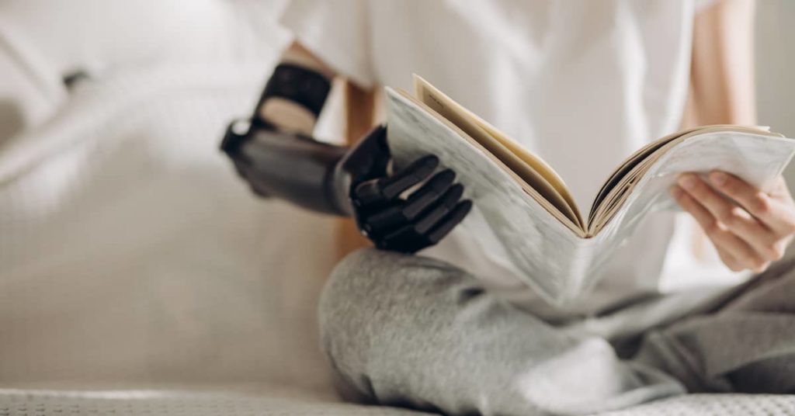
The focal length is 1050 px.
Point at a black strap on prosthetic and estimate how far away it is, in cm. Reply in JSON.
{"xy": [296, 88], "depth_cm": 122.5}
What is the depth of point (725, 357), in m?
1.03
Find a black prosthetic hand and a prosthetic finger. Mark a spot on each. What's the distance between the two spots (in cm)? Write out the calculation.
Black prosthetic hand: pixel (342, 171), depth ≈ 99.2 cm
Prosthetic finger: pixel (429, 223), depth ≈ 93.5 cm
Offset in the image plane ≈ 9.4 cm
Depth offset = 99.2 - 93.5 = 5.7 cm
Total distance = √(offset in the image plane² + depth offset²) = √(9.4² + 5.7²) = 11.0 cm
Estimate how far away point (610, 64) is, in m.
1.06
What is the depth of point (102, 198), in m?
1.31
